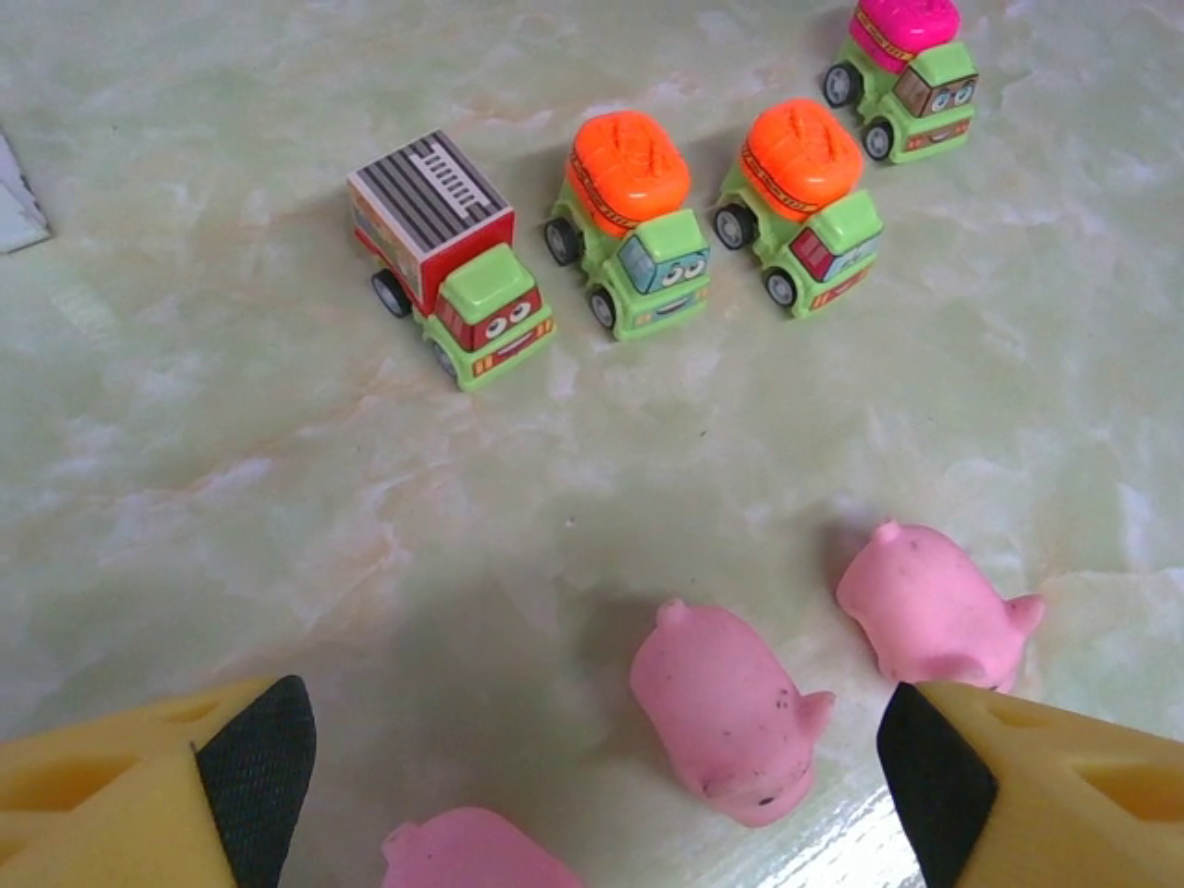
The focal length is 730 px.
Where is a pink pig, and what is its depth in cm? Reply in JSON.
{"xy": [726, 713], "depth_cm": 14.5}
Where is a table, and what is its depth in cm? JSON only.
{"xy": [185, 481], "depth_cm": 16.7}
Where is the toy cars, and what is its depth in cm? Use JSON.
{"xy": [639, 213], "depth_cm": 17.6}
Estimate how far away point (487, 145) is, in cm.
21.4
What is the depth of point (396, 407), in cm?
18.2
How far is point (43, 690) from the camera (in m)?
0.149
